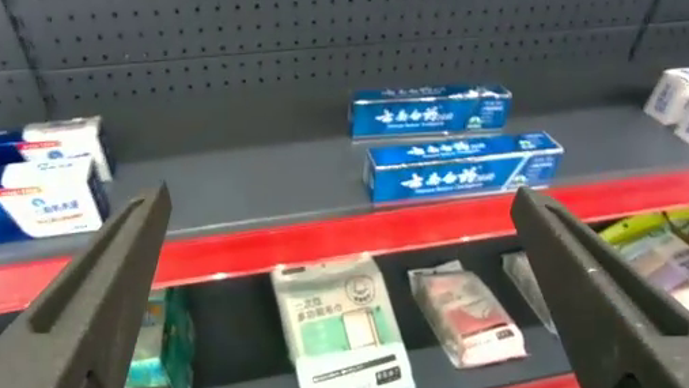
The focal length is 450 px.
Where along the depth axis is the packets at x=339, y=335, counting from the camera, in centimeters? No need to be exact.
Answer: about 68 centimetres
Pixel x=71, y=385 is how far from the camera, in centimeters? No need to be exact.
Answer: about 7 centimetres
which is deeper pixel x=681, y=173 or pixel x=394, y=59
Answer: pixel x=394, y=59
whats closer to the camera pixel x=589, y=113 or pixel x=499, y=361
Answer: pixel x=589, y=113
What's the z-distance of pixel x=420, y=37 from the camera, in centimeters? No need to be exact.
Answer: about 66 centimetres
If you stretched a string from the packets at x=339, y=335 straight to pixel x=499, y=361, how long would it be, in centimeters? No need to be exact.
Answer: about 28 centimetres
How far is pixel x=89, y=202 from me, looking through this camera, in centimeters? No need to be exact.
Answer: about 36 centimetres
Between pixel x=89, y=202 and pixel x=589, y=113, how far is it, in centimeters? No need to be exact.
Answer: about 57 centimetres
